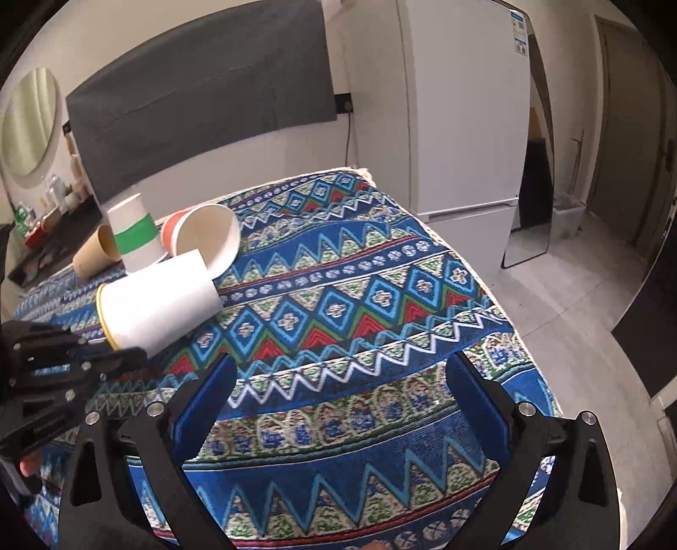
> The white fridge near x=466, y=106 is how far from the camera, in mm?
about 516 mm
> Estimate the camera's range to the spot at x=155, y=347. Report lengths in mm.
about 150 mm
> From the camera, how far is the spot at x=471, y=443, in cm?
about 10.9 cm
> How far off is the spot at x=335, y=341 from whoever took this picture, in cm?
about 17.6 cm
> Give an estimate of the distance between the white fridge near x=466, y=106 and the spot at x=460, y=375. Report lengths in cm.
about 73.1 cm
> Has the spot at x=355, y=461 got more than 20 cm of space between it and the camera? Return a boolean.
false
